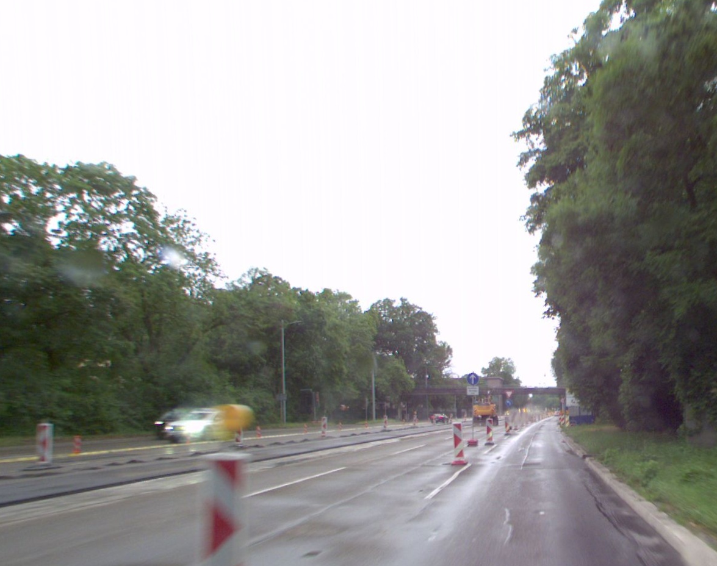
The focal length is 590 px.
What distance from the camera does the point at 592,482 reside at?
11092 millimetres

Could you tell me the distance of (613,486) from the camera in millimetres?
10153

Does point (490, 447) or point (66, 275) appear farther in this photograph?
point (66, 275)

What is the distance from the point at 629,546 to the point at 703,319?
10.8m

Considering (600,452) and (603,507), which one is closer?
(603,507)

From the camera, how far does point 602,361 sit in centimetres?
2369

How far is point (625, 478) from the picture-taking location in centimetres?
993

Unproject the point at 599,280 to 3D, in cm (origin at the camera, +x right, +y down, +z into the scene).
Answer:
(692, -24, 1625)

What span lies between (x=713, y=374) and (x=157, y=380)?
37.4m

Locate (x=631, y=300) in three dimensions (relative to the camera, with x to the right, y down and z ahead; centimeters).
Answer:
(775, 31, 1579)

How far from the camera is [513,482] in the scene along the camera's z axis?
38.4 feet

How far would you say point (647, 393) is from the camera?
70.0ft

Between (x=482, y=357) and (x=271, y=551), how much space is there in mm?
24030

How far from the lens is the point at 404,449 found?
24.5 metres

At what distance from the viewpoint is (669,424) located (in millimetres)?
25482

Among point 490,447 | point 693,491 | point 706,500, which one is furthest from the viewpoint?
point 490,447

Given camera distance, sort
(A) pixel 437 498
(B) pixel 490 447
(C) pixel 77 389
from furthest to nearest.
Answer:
1. (C) pixel 77 389
2. (B) pixel 490 447
3. (A) pixel 437 498

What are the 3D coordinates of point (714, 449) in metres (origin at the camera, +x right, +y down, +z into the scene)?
(8.20, 3.62, 11.80)

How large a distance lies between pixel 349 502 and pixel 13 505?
5.96 m

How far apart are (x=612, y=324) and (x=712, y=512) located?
11.2 metres

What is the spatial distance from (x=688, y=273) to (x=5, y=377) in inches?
1257

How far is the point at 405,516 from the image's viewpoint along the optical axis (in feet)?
27.5

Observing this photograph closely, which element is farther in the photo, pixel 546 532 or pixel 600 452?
pixel 600 452
